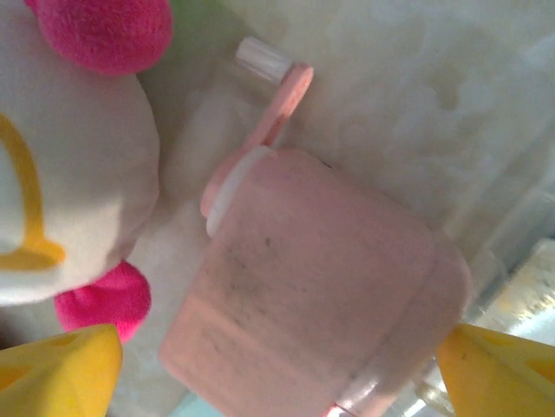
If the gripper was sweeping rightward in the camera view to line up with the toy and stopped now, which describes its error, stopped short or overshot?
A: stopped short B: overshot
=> B
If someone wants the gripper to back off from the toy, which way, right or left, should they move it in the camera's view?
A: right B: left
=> A
